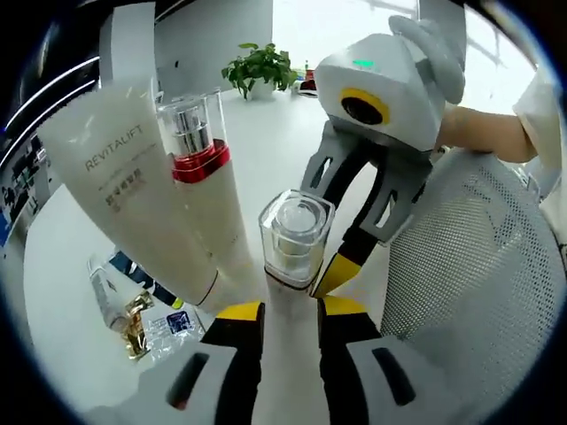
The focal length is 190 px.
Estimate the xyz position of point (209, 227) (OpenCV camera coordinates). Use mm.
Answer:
(-55, 11, 124)

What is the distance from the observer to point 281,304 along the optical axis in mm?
161

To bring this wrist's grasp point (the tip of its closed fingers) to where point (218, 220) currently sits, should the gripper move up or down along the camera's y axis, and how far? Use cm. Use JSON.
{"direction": "up", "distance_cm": 4.4}

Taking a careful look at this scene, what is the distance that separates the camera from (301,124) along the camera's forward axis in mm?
520

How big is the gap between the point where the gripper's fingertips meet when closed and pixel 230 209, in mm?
66

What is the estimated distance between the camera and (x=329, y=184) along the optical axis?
5.30 inches

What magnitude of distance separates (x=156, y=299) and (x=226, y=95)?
4.274 feet

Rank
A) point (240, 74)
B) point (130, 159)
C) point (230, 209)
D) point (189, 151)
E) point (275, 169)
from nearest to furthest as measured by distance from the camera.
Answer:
point (130, 159) → point (189, 151) → point (230, 209) → point (275, 169) → point (240, 74)

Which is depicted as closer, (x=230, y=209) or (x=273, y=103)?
(x=230, y=209)

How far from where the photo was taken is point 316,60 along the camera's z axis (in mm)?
1699

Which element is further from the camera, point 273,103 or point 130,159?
point 273,103

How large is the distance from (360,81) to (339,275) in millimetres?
120

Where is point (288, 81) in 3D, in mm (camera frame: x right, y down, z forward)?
(2, -676, 804)

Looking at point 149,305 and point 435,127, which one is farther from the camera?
point 149,305

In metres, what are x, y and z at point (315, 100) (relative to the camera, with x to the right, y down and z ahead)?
(0.146, -0.581, 0.846)

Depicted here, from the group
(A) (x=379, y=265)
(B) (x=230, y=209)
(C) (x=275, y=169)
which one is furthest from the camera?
(C) (x=275, y=169)

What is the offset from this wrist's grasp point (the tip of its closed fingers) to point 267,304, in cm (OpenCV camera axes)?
(-1.6, 3.6, 3.6)

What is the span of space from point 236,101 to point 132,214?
98.4 cm

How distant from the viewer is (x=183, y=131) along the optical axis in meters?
0.084

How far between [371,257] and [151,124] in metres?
0.230

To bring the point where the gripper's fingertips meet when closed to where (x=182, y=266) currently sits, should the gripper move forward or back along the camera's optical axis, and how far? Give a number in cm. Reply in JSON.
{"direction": "back", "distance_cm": 2.4}

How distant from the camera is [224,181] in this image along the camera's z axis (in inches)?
4.56

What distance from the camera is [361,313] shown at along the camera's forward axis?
0.079m

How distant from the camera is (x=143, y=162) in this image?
2.52 inches

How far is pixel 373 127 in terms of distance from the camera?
90mm

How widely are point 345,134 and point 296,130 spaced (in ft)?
1.265
